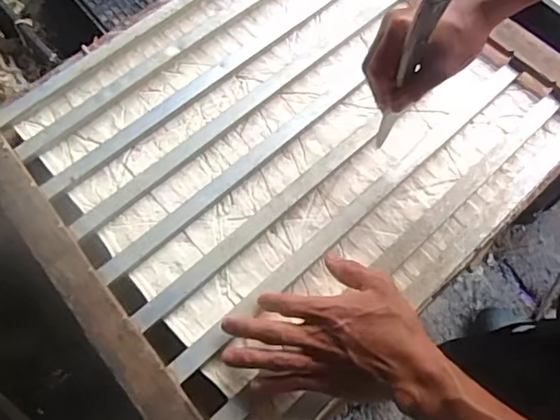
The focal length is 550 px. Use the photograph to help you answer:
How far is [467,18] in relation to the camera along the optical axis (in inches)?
17.66

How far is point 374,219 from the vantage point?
0.583 m

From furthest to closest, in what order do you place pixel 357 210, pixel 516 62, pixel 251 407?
pixel 516 62
pixel 357 210
pixel 251 407

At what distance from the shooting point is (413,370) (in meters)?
0.451

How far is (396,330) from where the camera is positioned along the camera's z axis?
46.4 centimetres

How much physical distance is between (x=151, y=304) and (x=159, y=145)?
186mm

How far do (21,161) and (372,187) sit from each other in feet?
1.269

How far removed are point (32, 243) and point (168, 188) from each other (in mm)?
143

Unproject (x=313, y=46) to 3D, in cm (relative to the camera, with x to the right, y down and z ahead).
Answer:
(4.1, -20.5, 66.4)

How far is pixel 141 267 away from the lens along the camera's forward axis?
574mm

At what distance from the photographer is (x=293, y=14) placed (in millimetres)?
690

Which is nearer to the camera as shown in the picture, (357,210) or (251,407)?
(251,407)

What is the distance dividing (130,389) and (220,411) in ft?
0.268

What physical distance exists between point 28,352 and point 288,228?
999 mm

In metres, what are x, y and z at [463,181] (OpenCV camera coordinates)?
(0.197, -0.031, 0.579)

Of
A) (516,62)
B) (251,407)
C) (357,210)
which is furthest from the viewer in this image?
(516,62)

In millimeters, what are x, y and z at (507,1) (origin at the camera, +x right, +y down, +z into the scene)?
(196, -179, 444)

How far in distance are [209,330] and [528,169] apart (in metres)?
0.378

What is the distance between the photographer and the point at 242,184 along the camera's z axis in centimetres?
60.7

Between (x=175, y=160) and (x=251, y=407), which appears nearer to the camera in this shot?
(x=251, y=407)

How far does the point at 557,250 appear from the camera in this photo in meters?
1.343

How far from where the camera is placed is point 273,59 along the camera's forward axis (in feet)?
2.211

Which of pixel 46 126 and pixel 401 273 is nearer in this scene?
pixel 401 273
